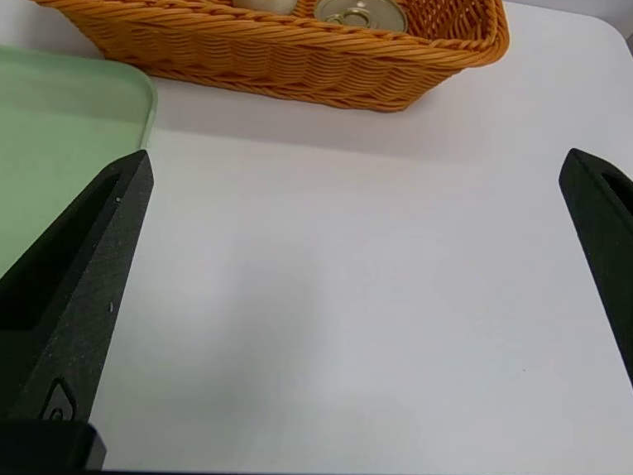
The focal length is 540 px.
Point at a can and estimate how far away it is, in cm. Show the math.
Position in the image: (353, 6)
Edges: (317, 0), (403, 13)
Size in the image = sqrt((403 - 317)^2 + (13 - 0)^2) = 87 px
Physical size ≈ 6.3 cm
Distance from the camera = focal length * physical size / size in the image = 540 * 6.3 / 87 = 39.1 cm
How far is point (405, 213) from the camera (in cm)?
35.0
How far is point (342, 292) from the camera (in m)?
0.307
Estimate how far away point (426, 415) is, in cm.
27.4
